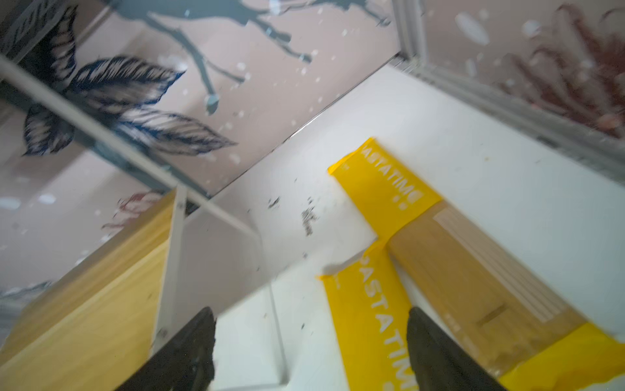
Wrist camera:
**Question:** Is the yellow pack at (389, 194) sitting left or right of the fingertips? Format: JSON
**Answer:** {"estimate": "right"}

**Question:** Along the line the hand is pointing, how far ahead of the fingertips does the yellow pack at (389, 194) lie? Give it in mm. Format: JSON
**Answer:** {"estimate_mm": 185}

